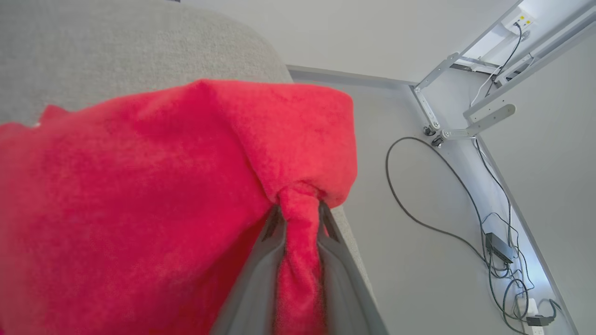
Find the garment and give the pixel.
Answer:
(140, 196)

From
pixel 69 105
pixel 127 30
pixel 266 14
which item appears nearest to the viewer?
pixel 69 105

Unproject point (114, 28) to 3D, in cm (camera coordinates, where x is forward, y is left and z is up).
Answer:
(20.8, 17.4, 13.0)

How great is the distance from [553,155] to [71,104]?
1074 mm

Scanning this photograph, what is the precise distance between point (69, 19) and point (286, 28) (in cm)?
46.7

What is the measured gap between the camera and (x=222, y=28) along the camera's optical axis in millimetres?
281

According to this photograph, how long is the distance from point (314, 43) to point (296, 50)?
0.054 meters

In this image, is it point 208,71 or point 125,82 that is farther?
point 208,71

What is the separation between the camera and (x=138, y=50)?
20.6 cm

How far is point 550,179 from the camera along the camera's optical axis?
0.657 metres

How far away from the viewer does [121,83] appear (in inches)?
7.15

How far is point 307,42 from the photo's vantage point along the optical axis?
0.626 metres

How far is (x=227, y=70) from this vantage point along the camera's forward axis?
247 mm

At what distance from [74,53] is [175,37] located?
0.091 m

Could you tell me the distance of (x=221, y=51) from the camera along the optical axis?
0.257 meters

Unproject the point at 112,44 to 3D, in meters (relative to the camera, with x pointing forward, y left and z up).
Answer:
(0.197, 0.167, 0.109)

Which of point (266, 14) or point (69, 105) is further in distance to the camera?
point (266, 14)

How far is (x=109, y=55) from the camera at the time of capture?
7.51 inches
